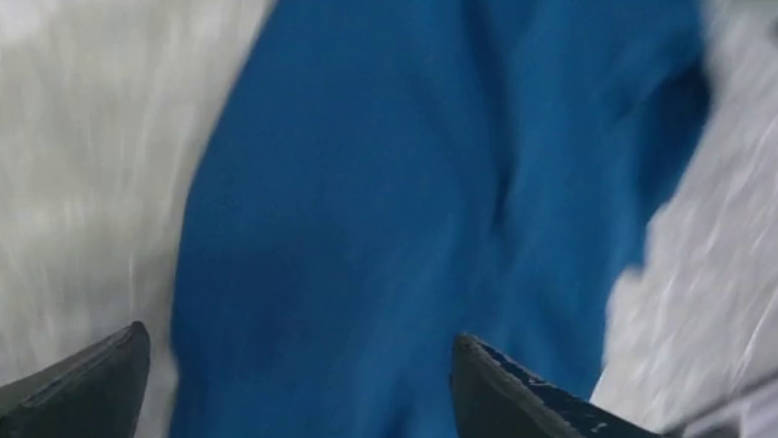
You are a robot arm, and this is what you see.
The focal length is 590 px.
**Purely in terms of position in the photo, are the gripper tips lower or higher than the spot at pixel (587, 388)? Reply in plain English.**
In the photo, the gripper tips appear higher than the spot at pixel (587, 388).

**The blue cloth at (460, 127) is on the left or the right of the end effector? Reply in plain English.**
To center on the blue cloth, the arm must translate right.

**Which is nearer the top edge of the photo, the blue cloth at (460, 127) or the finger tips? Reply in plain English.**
The blue cloth at (460, 127) is closer to the top edge than the finger tips.

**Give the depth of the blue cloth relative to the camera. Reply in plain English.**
In this image, the depth of the blue cloth is roughly 32.3cm.

